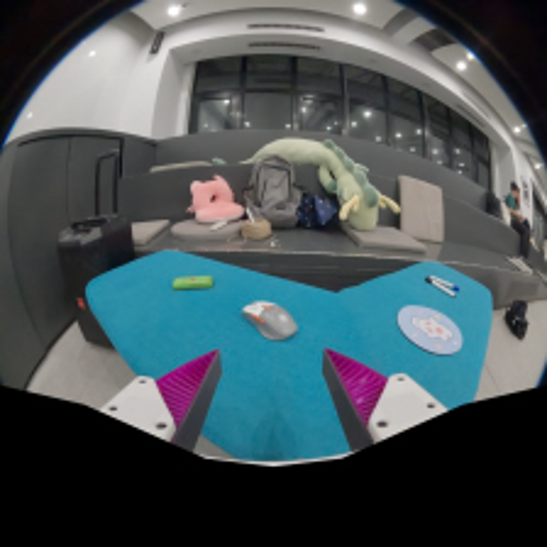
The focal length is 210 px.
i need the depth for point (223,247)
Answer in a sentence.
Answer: Point (223,247) sits 896 mm from the camera.
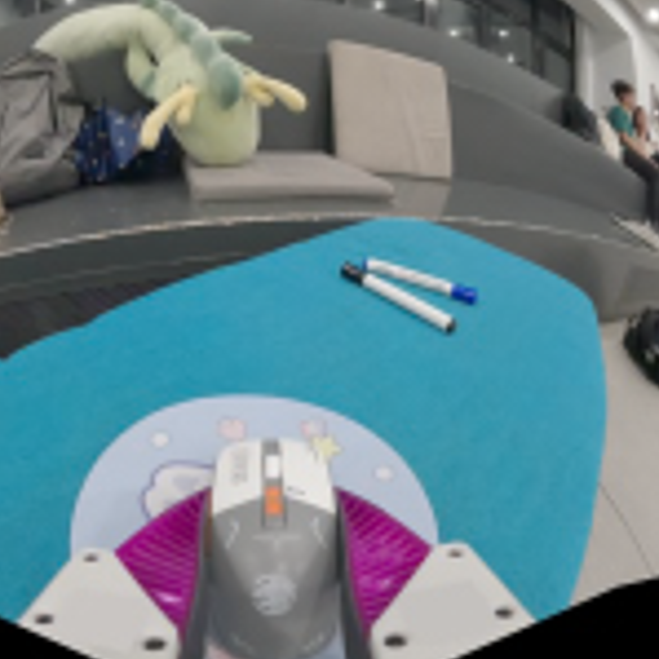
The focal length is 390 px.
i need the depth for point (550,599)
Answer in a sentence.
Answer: Point (550,599) sits 153 mm from the camera.
